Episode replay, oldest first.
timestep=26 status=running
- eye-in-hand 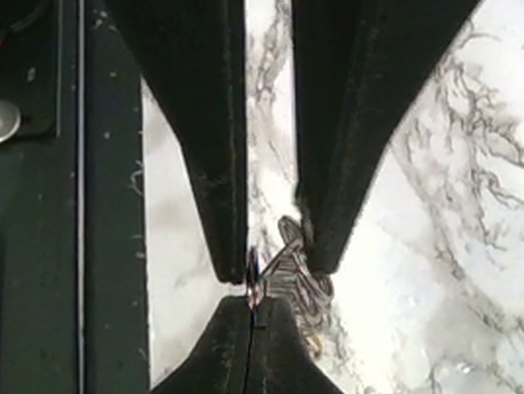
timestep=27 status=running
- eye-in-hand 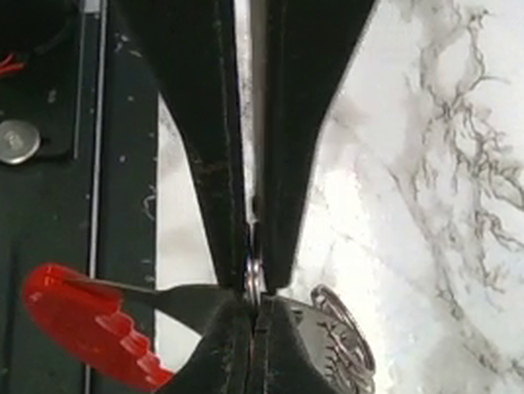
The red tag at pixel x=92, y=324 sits 19.6 cm from the camera.
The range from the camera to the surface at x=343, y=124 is 48.4 cm.
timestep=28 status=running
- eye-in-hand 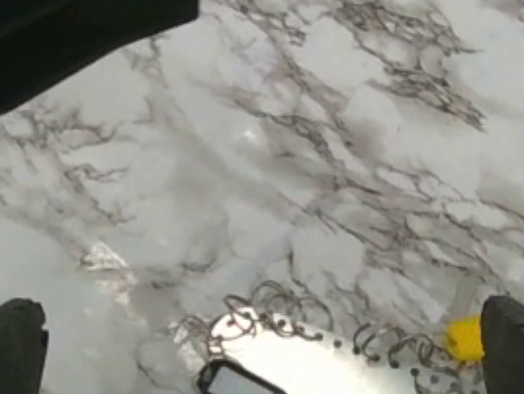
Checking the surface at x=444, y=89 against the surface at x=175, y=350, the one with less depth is the surface at x=175, y=350.
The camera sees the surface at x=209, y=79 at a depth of 47.1 cm.
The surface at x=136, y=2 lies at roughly 21.6 cm from the camera.
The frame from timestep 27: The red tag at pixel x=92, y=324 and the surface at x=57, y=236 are 26.8 cm apart.
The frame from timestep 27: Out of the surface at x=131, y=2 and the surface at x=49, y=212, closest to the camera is the surface at x=131, y=2.
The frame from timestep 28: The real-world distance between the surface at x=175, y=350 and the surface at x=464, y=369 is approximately 14.5 cm.
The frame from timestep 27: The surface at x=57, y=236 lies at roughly 45.3 cm from the camera.
